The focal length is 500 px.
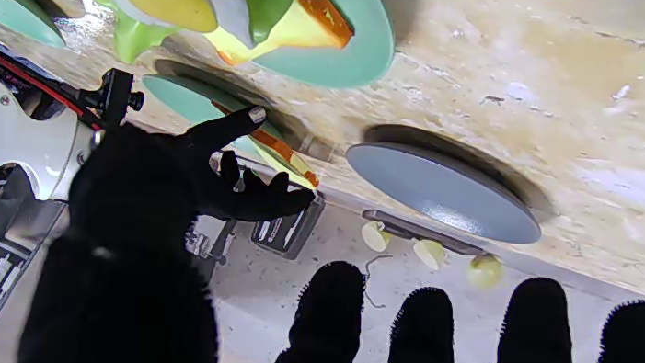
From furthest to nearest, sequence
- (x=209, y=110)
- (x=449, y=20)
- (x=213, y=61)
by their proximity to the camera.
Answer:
(x=209, y=110)
(x=213, y=61)
(x=449, y=20)

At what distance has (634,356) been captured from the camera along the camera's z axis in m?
0.106

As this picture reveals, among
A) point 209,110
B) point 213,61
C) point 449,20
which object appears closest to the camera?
point 449,20

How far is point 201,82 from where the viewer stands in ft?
1.710

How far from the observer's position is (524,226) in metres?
0.396

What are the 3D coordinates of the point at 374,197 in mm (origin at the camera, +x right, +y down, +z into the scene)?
(70, 21, 651)

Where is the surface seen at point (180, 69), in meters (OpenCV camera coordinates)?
(-0.135, -0.107, 0.511)

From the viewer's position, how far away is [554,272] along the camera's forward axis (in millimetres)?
580

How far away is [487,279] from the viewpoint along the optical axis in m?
0.630

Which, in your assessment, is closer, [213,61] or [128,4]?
[128,4]

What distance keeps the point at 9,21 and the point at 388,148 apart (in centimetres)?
46.5

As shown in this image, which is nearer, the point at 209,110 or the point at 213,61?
the point at 213,61

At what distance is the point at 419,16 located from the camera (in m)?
0.237

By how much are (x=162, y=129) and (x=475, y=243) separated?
593 mm

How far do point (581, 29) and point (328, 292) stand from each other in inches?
5.65

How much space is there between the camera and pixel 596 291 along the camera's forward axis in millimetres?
559

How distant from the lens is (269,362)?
0.701m

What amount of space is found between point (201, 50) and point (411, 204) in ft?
0.795

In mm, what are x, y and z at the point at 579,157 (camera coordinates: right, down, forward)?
(151, -14, 286)

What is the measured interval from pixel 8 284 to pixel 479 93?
97.3 centimetres

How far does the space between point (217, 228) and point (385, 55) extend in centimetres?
63.5

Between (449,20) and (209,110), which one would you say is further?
(209,110)

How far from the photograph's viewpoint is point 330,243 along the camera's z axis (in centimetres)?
73.8
